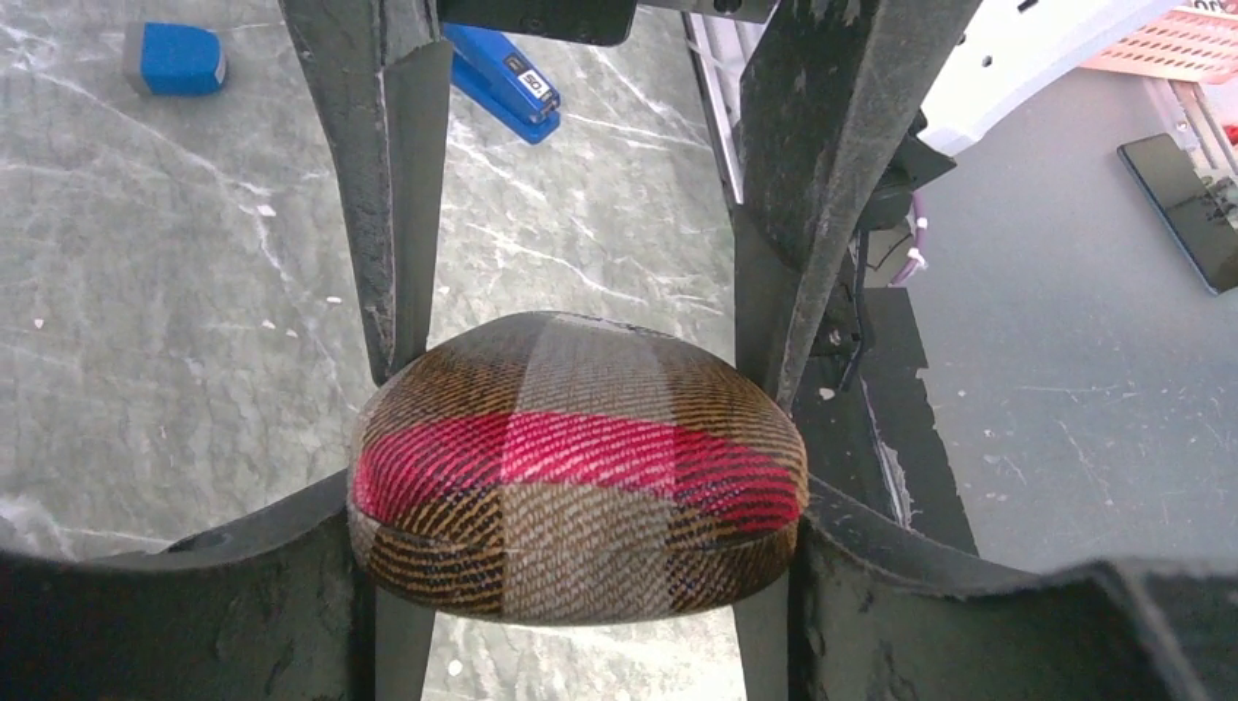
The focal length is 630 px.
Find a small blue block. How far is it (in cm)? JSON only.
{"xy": [174, 64], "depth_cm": 39.6}
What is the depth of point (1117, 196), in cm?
58.6
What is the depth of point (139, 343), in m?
0.36
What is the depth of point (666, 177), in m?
0.48
